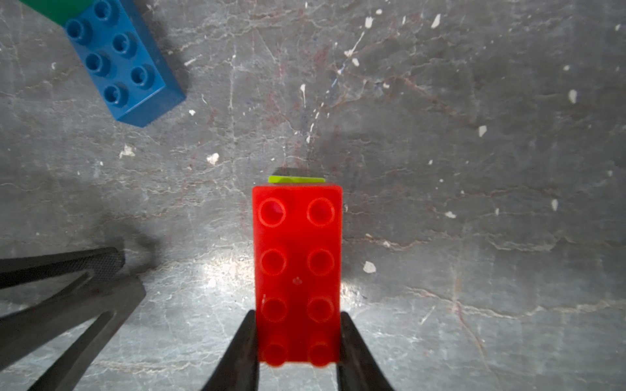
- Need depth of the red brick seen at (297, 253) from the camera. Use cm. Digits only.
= 7.6
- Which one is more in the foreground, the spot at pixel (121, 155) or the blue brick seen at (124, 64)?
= blue brick seen at (124, 64)
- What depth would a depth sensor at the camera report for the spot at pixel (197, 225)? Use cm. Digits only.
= 13.0
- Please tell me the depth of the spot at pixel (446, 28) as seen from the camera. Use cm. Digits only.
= 11.6
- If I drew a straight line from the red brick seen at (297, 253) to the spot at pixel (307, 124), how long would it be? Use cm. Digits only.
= 7.3
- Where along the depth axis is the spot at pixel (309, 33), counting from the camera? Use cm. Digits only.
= 11.8
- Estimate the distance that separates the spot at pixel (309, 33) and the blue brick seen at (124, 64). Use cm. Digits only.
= 9.3
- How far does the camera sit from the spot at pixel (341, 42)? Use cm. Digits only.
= 11.8
